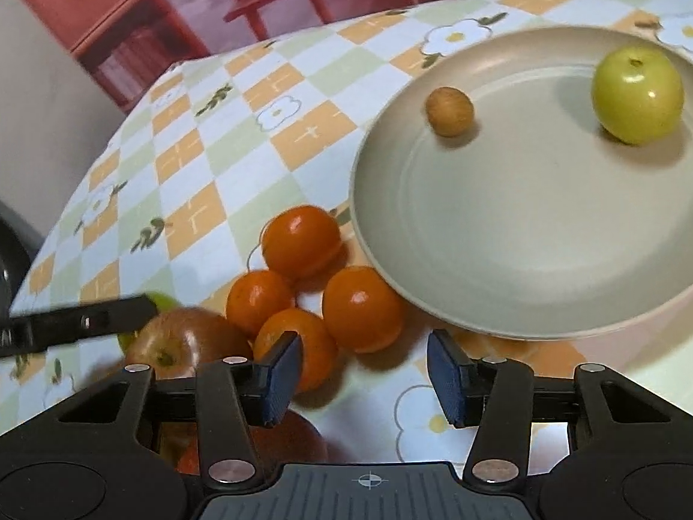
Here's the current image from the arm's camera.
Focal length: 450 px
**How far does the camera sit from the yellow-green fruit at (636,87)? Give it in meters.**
about 0.165 meters

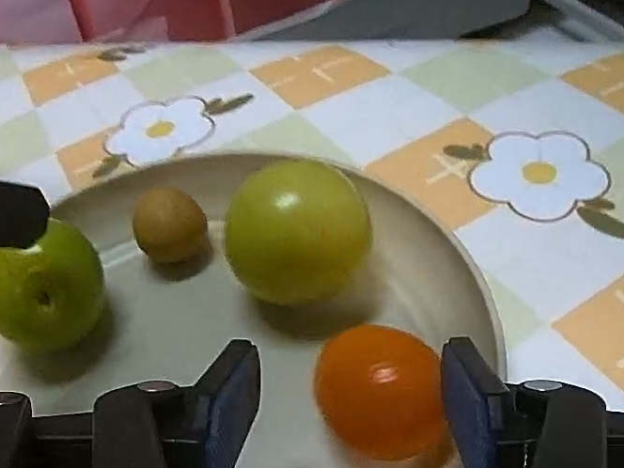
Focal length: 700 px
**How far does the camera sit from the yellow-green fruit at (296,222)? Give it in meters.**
about 0.207 meters

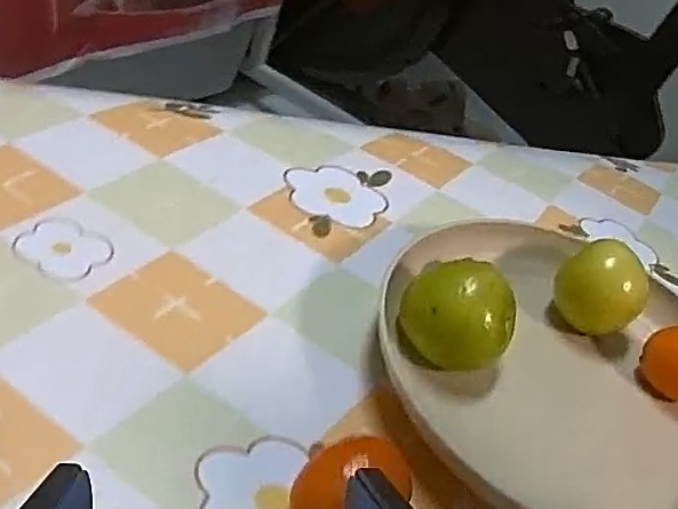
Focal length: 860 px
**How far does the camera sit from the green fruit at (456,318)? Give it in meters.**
about 0.334 meters

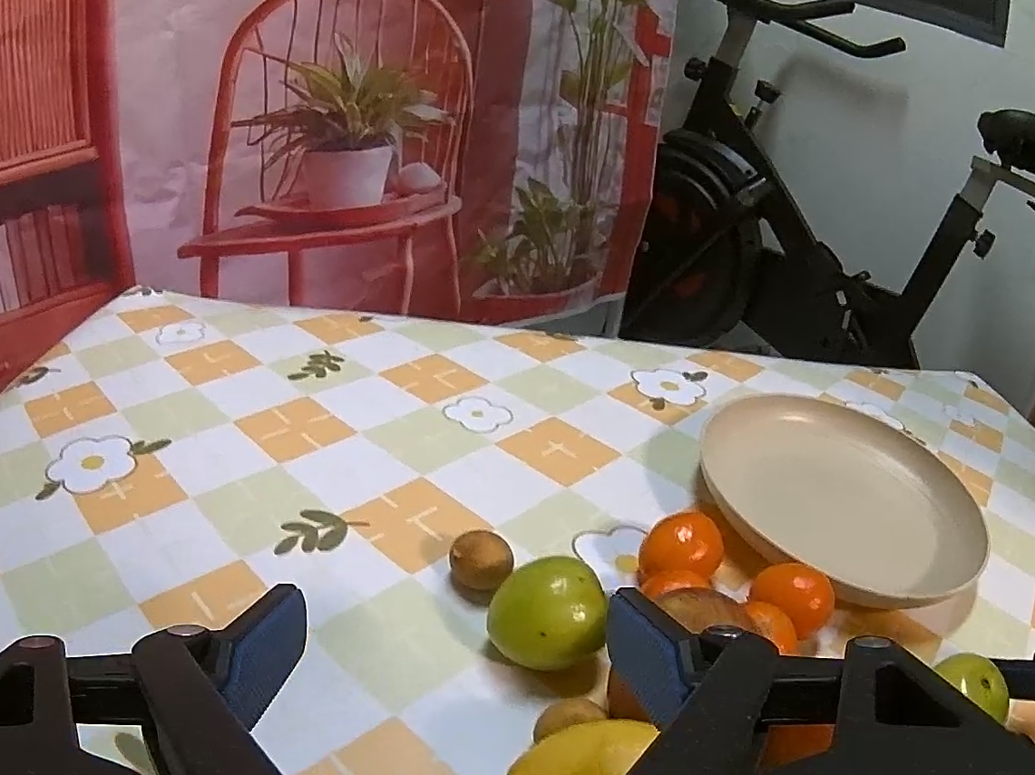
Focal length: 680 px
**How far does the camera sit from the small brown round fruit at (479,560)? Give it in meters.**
about 0.294 meters

